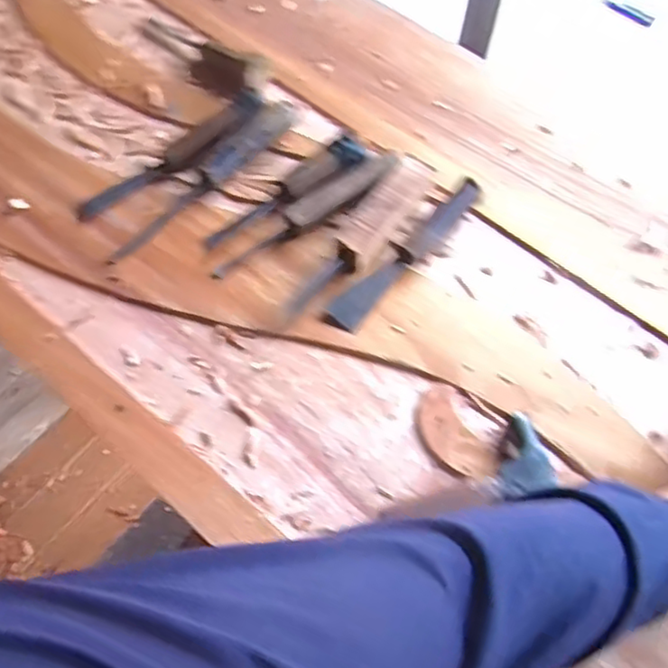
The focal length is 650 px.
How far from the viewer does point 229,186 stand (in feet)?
2.17

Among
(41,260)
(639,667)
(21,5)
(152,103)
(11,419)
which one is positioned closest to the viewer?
(639,667)

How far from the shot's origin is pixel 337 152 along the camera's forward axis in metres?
0.65

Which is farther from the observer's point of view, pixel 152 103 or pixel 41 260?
pixel 152 103

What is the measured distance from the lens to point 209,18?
788 mm

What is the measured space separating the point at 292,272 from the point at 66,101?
1.122 ft

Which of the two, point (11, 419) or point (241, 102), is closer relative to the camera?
point (241, 102)

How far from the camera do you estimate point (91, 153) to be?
693 mm

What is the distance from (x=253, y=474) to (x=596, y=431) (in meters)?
0.29

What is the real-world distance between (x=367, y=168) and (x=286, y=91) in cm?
15.9

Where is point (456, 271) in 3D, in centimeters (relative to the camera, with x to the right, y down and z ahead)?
(11.9, -6.1, 63.0)

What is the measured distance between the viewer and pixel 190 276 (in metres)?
0.62

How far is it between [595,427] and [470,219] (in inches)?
9.12

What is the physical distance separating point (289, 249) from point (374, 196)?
9.7cm

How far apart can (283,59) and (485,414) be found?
463 millimetres

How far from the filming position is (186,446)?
21.53 inches

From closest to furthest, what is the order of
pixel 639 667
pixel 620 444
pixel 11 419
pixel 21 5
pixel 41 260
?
1. pixel 639 667
2. pixel 620 444
3. pixel 41 260
4. pixel 21 5
5. pixel 11 419

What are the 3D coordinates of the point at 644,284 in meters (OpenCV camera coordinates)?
(0.298, -0.047, 0.622)

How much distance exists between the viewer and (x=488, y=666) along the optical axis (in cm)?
29.2

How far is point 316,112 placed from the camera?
689 millimetres

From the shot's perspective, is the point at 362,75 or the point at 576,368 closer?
the point at 576,368

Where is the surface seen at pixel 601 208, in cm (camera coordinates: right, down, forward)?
(27.2, -12.7, 66.0)

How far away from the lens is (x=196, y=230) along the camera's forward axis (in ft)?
2.12
